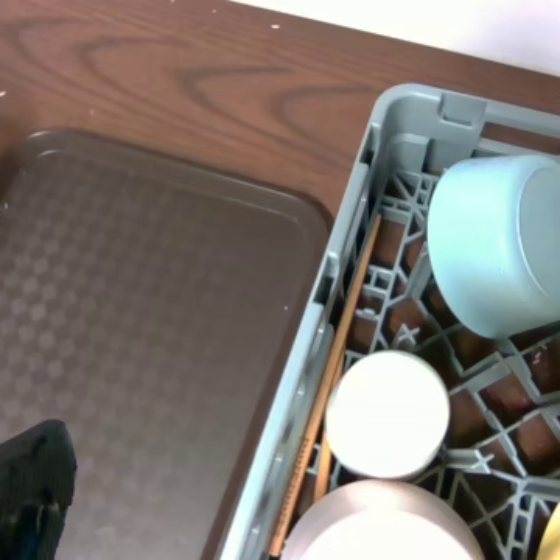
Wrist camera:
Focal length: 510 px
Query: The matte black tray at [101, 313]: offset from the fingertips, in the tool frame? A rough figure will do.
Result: 0.17 m to the left, 0.12 m down, 0.27 m forward
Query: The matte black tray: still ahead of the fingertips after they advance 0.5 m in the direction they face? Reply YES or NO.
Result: NO
